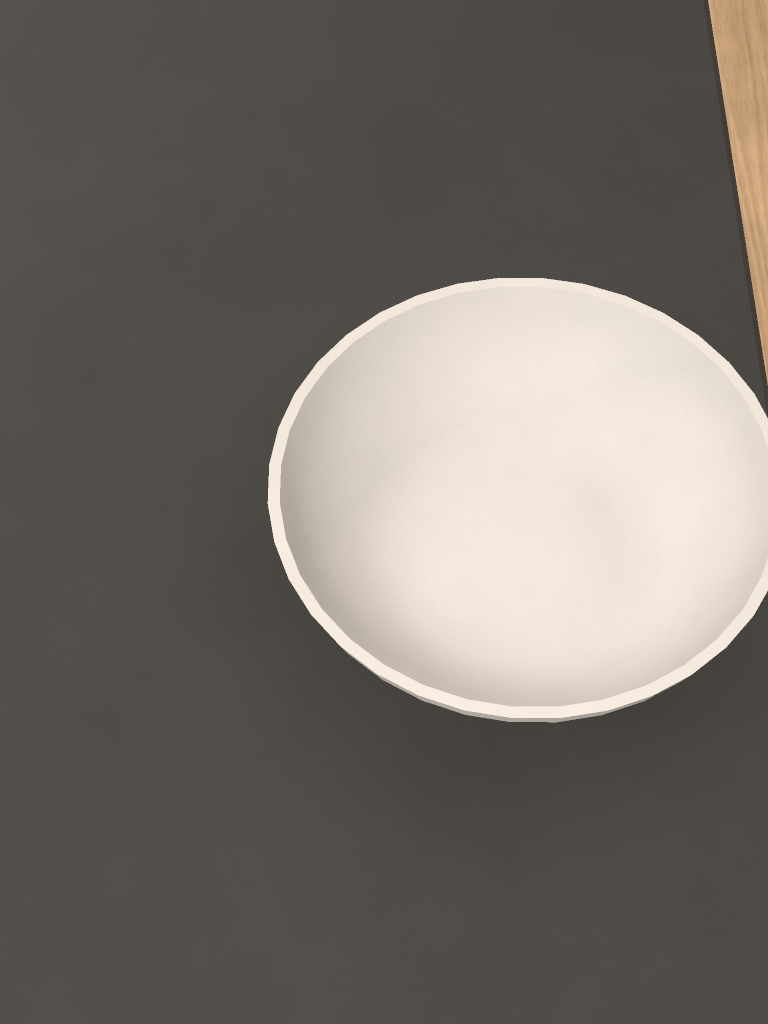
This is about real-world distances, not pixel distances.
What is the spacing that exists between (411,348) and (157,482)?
0.08 meters

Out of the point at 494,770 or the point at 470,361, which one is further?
the point at 470,361

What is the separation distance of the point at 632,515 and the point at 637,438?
0.85 inches

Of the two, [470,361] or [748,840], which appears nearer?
[748,840]

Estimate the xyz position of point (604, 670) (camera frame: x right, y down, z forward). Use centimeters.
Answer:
(5.5, 4.0, 54.0)

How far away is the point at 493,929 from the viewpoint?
0.51 meters

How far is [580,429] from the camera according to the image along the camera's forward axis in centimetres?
58.1

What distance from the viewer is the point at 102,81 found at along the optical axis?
65.6 centimetres

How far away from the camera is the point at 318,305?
2.005ft

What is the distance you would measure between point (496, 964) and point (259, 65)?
292mm

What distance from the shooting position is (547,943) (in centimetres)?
51.2

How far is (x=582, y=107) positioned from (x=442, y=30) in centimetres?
5.2

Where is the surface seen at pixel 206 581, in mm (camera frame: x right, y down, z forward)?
(-46, 18, 564)

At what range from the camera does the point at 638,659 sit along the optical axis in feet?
1.77

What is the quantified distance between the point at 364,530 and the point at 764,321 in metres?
1.01

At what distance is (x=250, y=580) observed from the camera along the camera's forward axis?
56.4 centimetres

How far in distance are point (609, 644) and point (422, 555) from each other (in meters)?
0.05

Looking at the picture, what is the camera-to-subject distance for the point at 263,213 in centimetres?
62.9

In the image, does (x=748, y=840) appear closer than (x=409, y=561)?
Yes

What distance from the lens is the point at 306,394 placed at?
21.80 inches

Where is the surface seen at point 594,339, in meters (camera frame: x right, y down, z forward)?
(0.056, -0.046, 0.576)
